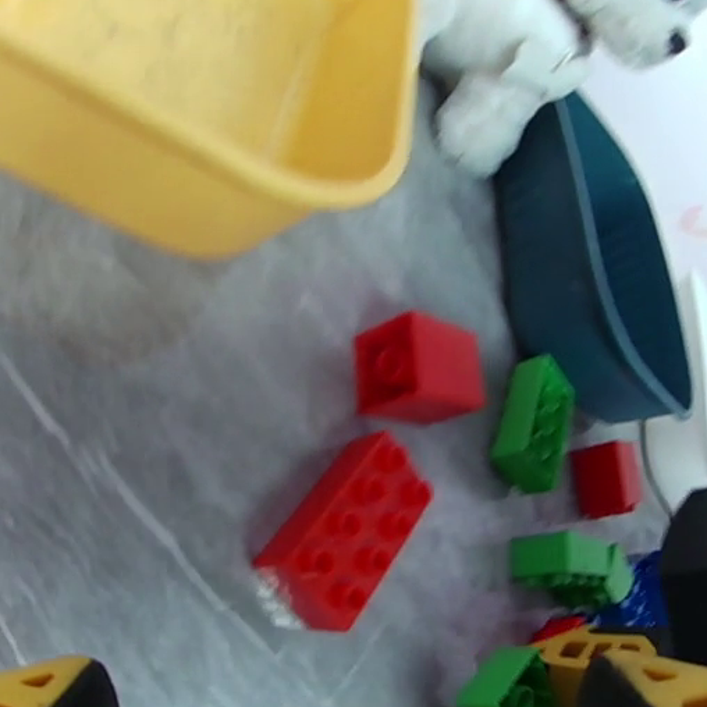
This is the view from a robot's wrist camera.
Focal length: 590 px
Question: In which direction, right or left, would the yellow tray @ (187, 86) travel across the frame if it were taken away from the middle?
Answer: left

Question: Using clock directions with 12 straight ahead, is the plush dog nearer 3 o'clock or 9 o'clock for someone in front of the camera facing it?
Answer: 9 o'clock

